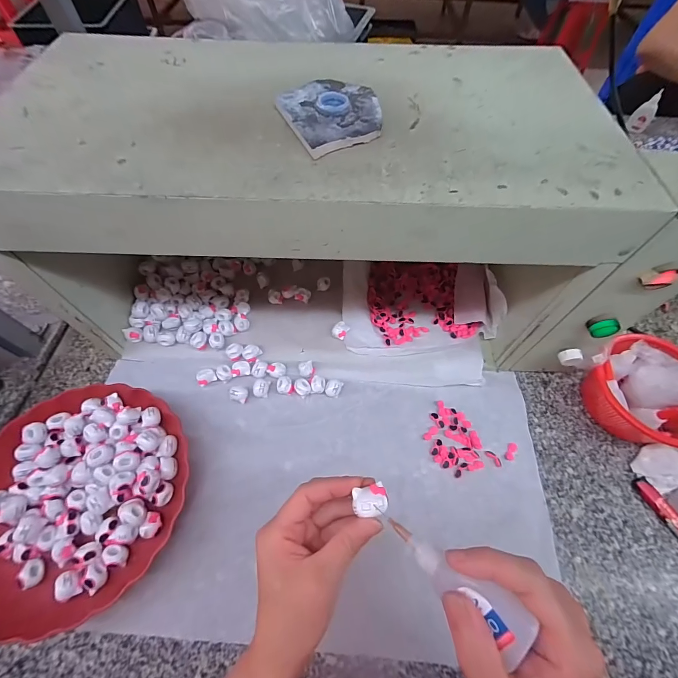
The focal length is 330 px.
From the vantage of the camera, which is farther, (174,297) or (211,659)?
(174,297)

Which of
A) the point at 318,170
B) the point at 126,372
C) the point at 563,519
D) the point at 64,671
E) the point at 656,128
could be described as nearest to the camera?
the point at 318,170

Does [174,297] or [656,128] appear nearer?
[174,297]

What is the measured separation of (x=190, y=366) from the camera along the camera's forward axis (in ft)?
1.552

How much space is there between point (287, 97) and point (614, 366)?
0.509m

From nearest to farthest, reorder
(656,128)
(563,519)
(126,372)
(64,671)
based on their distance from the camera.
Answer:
(64,671), (563,519), (126,372), (656,128)

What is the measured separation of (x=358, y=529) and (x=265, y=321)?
34.6 centimetres

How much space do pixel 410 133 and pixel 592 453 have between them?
459 millimetres

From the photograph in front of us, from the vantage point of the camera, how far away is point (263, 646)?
209 millimetres

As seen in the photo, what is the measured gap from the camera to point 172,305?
49.9 cm

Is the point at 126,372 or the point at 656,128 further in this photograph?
the point at 656,128

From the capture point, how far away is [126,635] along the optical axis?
333mm

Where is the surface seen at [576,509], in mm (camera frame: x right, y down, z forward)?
(292, 209, 400)

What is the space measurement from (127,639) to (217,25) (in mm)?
1010

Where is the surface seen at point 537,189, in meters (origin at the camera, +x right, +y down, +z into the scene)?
(0.155, -0.117, 0.255)

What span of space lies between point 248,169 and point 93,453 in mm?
353

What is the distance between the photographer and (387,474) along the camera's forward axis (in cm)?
41.8

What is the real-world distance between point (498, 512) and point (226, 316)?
45.1 centimetres

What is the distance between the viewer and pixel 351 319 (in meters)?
0.503

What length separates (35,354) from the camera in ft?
1.601

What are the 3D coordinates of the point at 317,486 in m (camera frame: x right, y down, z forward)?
(-0.016, 0.111, 0.245)

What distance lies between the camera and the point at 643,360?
41.1cm

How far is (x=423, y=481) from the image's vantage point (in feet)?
1.349
